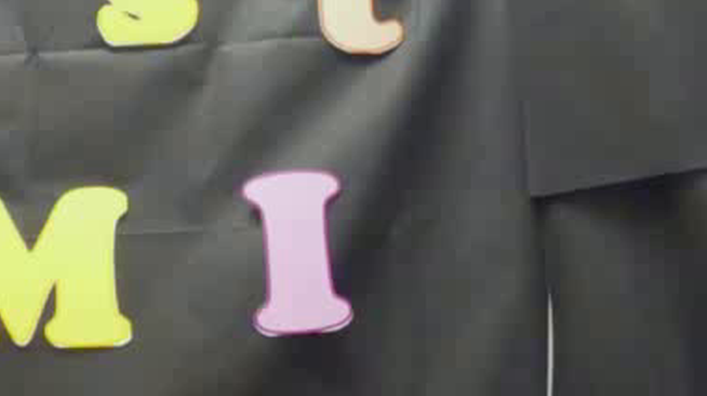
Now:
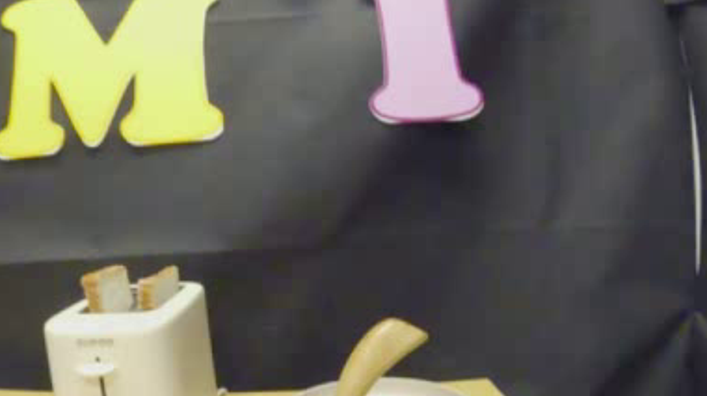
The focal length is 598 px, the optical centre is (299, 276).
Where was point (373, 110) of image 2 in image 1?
[256, 325]
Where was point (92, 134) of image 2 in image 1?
[20, 335]
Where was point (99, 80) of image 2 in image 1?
[25, 286]
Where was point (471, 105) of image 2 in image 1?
[342, 317]
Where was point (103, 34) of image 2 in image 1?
[27, 240]
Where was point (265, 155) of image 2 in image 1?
[166, 361]
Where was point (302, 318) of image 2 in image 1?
out of view
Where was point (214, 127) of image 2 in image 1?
[124, 335]
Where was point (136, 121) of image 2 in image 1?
[58, 326]
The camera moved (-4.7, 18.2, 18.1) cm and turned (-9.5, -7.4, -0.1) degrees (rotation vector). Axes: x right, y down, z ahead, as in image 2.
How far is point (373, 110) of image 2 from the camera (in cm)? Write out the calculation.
Match in image 1: (256, 325)
Lens distortion: too large to triangulate
Estimated depth: about 81.3 cm
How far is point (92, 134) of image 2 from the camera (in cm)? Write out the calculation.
Match in image 1: (20, 335)
Lens distortion: too large to triangulate
Estimated depth: about 82.1 cm
